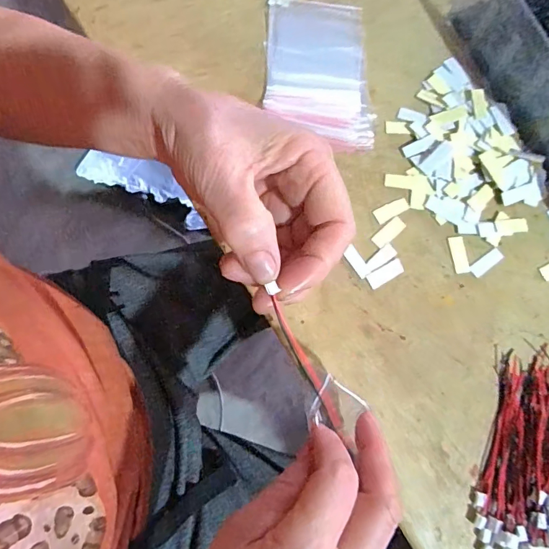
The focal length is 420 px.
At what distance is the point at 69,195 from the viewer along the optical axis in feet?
3.595

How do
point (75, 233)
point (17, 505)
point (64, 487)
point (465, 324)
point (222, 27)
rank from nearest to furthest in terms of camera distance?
point (17, 505), point (64, 487), point (465, 324), point (222, 27), point (75, 233)

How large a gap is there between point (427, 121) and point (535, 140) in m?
0.081

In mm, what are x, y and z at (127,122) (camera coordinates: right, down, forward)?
(-82, -85, 233)

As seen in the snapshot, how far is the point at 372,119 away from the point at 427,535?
0.979 ft

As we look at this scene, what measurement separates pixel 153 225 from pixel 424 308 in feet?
2.931

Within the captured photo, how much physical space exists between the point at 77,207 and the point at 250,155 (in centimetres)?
104.0

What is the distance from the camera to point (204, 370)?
51.7 centimetres

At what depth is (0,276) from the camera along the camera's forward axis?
27.3cm

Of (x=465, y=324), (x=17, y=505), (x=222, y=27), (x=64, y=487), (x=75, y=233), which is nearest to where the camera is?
(x=17, y=505)

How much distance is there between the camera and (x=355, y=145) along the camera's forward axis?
32.6 centimetres

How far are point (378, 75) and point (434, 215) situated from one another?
0.128 metres

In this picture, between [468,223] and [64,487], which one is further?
[468,223]

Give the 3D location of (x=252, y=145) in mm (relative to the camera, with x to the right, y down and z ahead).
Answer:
(-10, -59, 192)

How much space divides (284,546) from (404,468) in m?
0.123

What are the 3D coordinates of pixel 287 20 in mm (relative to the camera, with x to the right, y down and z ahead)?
(11, -214, 350)

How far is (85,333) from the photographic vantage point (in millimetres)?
334

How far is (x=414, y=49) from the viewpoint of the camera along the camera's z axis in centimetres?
35.3

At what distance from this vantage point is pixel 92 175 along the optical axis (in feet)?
3.409

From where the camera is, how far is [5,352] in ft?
0.789

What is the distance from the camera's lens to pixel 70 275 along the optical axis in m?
0.468

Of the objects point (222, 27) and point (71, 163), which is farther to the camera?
point (71, 163)
